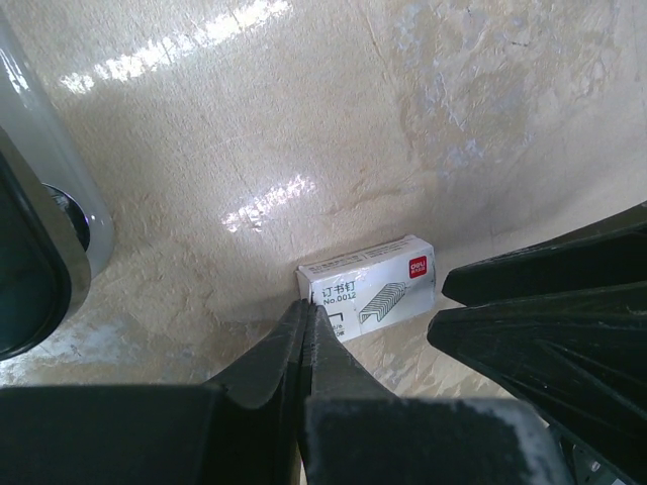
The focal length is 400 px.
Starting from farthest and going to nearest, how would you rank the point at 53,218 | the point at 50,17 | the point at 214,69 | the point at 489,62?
the point at 489,62 → the point at 214,69 → the point at 50,17 → the point at 53,218

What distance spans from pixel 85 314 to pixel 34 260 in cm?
7.0

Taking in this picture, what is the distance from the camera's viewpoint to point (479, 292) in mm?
159

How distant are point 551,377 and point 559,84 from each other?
14.9cm

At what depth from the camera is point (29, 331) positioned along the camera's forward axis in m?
0.068

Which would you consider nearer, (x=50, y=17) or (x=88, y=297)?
(x=50, y=17)

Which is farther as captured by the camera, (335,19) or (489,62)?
(489,62)

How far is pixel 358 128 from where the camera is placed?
0.152m

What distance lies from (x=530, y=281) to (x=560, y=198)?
100 millimetres

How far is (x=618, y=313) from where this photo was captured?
102 millimetres

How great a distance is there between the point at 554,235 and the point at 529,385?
127 millimetres

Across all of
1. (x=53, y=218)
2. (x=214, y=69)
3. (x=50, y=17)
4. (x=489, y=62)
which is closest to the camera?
(x=53, y=218)

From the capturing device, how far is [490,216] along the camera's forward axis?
0.652 feet

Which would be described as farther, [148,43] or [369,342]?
[369,342]

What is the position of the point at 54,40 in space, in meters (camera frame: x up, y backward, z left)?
(0.055, -0.105, 0.074)

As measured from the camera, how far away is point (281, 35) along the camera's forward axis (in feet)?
0.429

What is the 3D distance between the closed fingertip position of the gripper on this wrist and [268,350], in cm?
5.4

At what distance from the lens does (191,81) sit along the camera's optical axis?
4.82 inches

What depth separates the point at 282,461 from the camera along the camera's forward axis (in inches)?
2.43

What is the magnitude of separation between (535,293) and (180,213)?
13.3 centimetres

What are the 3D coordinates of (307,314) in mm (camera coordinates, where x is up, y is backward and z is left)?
(-22, -125, 7)

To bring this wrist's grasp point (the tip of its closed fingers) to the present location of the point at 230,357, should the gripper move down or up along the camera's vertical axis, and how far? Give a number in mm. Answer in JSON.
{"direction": "down", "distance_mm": 19}

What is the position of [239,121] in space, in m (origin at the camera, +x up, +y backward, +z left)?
(0.042, -0.132, 0.031)

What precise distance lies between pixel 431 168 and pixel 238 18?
0.317 feet

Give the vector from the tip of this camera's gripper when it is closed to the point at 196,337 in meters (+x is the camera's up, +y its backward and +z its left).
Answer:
(-0.010, 0.002, 0.041)

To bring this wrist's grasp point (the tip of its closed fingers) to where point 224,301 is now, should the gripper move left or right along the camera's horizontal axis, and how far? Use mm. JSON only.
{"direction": "left", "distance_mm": 31}

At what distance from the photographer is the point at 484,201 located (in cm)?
19.4
